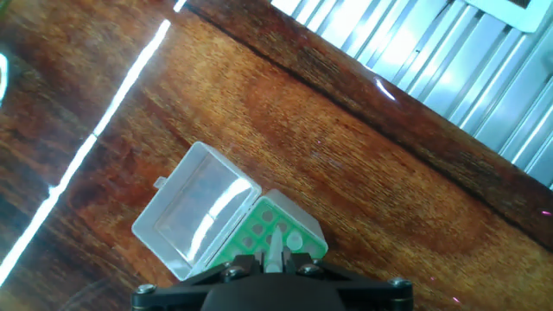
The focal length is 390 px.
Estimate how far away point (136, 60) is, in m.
0.538
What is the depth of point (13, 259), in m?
0.559
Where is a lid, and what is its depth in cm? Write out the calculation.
Pixel: (202, 201)
Opposite edges: (159, 257), (232, 163)
Span in pixels = √((232 - 159)² + (257 - 163)²) = 119 px
Actual span ≈ 14.6 cm
Depth = focal length · actual span / span in pixels = 390 · 14.6 / 119 = 47.8 cm
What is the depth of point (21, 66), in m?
0.550
